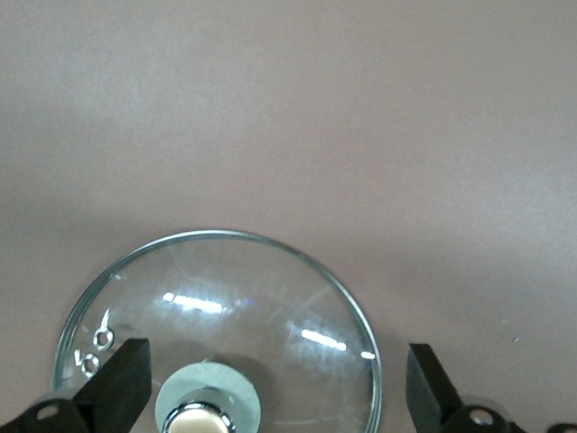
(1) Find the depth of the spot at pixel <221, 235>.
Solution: Its depth is about 320 mm.
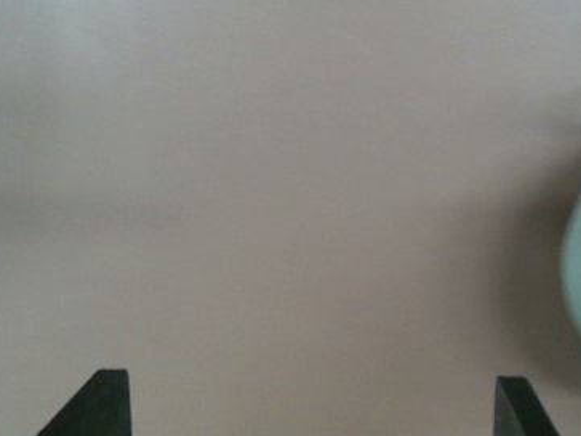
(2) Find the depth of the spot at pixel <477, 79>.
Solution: Its depth is about 496 mm.
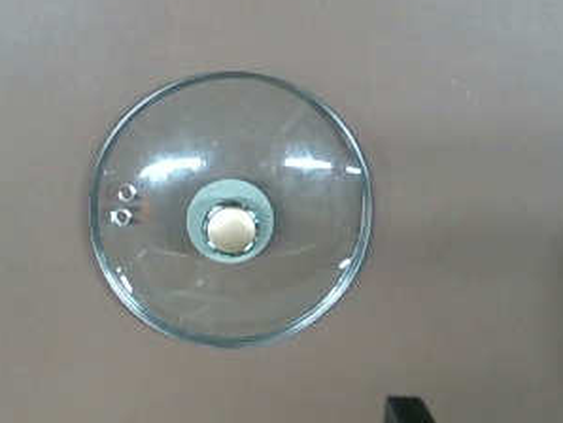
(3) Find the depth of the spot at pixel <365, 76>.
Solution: Its depth is about 619 mm.
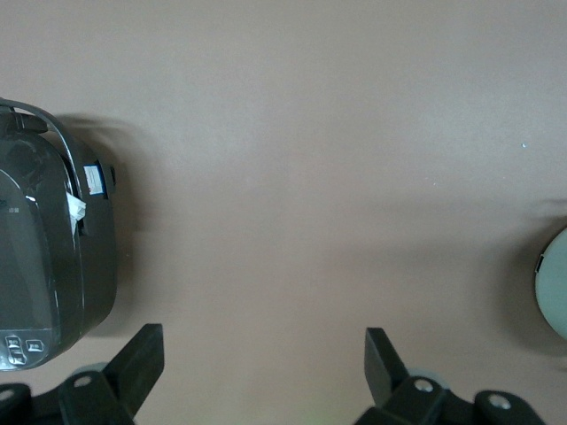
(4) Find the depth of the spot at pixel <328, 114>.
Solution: Its depth is about 586 mm.
